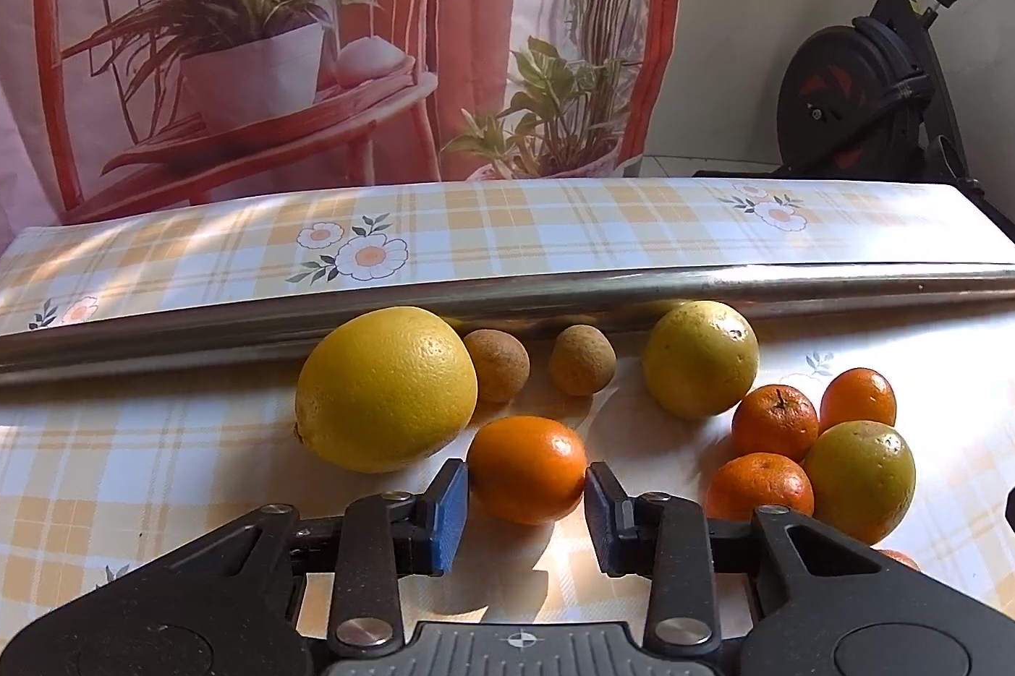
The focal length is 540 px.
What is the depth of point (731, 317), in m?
0.201
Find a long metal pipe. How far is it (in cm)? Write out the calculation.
Location: (615, 301)
Opposite edges: (528, 275), (533, 337)
Span in the image = √((533 − 528)² + (337 − 275)²) = 62 px
Physical span ≈ 2.5 cm
Distance = focal length × physical span / span in the image = 540 × 2.5 / 62 = 21.8 cm
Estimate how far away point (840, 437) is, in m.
0.167
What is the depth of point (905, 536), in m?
0.175
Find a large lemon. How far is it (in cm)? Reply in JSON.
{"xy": [386, 389], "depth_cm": 16.2}
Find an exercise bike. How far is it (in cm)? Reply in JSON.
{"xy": [864, 101], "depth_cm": 88.9}
